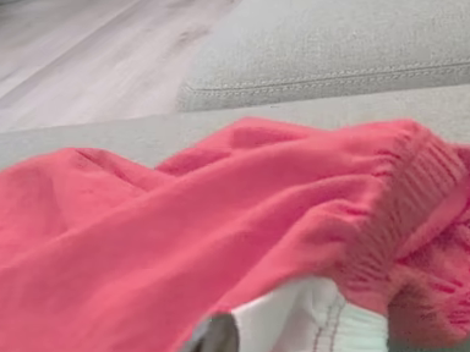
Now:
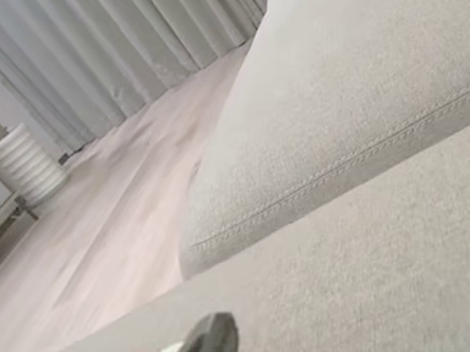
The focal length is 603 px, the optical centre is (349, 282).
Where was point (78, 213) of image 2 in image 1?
[41, 29]
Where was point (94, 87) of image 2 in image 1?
out of view
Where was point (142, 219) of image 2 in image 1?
[110, 62]
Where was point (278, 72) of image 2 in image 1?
out of view
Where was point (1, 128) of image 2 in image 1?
out of view
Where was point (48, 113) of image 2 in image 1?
out of view
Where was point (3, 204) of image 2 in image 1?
out of view
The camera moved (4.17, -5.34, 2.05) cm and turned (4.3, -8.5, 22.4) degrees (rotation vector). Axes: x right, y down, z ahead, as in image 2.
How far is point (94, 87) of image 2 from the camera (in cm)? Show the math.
Same point in image 1: out of view, so can't triangulate
Depth by eye ≈ 370.8 cm
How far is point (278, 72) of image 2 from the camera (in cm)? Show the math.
Same point in image 1: out of view, so can't triangulate
Depth by eye ≈ 70.6 cm
